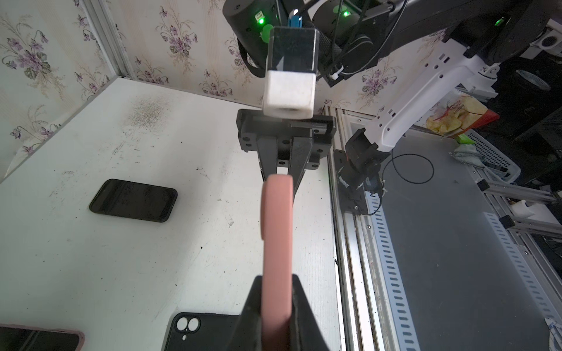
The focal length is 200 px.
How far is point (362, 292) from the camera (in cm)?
39.9
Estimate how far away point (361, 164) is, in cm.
46.8
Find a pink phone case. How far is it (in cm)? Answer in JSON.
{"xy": [276, 223], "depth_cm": 7.5}
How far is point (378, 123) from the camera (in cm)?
43.0
